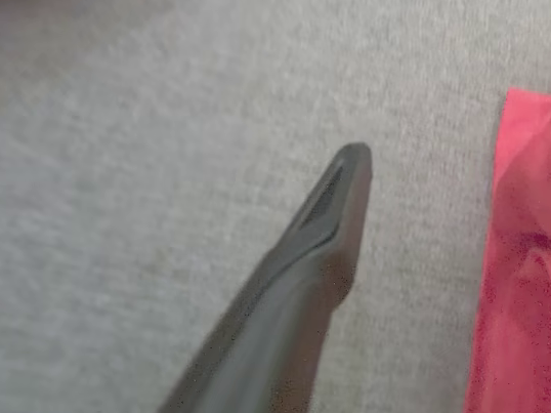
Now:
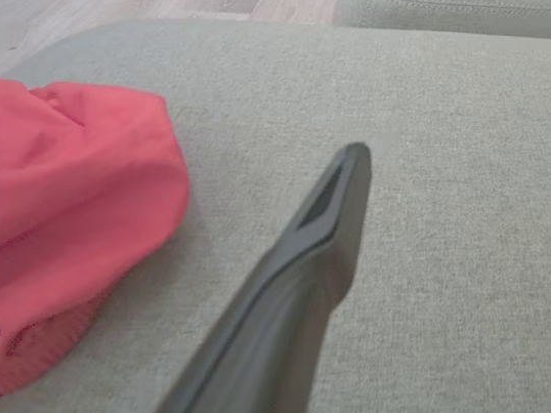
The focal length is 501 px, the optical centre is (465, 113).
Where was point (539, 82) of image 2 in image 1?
out of view
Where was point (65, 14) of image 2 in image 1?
out of view
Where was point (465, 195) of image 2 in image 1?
out of view
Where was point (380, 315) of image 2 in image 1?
[417, 111]
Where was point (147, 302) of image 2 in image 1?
out of view
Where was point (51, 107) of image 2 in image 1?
out of view
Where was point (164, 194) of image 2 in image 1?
out of view
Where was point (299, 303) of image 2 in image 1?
on the gripper
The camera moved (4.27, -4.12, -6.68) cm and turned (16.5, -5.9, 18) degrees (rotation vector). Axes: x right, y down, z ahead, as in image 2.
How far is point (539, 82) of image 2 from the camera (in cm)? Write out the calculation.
Match in image 1: out of view, so can't triangulate
Depth by eye ~ 37.0 cm
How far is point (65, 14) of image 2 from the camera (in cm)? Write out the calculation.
Match in image 1: out of view, so can't triangulate
Depth by eye ~ 112.0 cm
